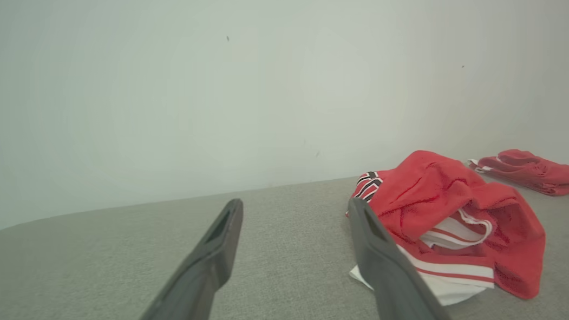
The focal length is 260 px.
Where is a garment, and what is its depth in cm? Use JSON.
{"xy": [449, 220], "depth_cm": 23.4}
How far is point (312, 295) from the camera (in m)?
0.243
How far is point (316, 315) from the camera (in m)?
0.225
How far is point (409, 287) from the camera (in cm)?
6.9
